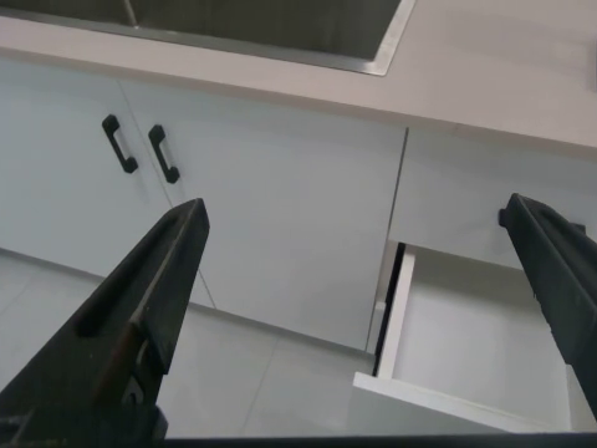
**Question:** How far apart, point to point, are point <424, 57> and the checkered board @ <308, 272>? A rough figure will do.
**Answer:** I can't answer that: there isn't a checkered board in the photo.

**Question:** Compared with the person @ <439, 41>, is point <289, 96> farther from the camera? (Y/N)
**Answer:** I can't answer that: there isn't a person in the photo.

**Question:** Report the point-to-point distance between point <256, 336> and the open drawer @ <478, 355>. A rough figure will do.
**Answer:** Approx. 24 inches

